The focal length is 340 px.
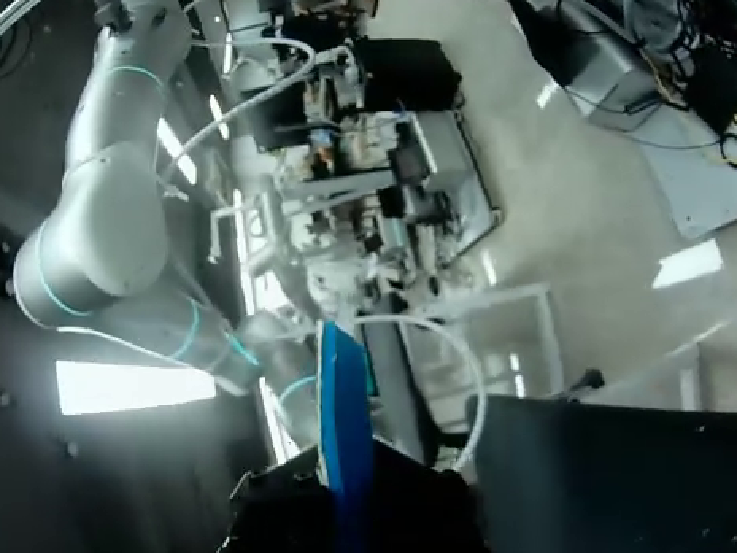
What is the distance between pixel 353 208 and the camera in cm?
398.8

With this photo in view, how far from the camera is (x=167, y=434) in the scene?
292.7cm

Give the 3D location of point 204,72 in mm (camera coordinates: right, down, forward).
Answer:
(-2741, -3695, 4567)

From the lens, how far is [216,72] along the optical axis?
15.156ft

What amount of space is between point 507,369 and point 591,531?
1.674m

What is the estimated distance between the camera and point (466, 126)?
1.761 metres

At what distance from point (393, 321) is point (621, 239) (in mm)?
893

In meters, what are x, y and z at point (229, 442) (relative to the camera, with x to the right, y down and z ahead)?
(-2.132, 2.493, 4.370)

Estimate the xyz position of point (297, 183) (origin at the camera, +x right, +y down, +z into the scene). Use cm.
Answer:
(-40.8, -55.7, 190.9)

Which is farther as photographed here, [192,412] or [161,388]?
[192,412]

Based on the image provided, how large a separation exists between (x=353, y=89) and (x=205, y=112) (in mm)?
4503

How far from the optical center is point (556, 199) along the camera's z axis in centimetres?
118.9

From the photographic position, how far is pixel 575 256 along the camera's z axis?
1.139 m

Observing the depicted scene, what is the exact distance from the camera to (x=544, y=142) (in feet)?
3.839

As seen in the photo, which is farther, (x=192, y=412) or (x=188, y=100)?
(x=188, y=100)

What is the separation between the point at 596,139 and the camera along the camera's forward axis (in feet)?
2.894

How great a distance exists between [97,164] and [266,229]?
142.4cm

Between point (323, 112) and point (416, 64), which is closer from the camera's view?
point (416, 64)

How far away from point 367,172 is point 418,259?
1.366m

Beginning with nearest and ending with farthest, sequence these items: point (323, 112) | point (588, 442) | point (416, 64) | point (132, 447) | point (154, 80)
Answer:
1. point (588, 442)
2. point (154, 80)
3. point (416, 64)
4. point (323, 112)
5. point (132, 447)

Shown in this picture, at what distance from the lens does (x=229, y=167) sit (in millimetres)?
5183

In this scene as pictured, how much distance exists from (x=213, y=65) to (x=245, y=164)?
2.003m

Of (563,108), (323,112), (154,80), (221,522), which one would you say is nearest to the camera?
(154,80)
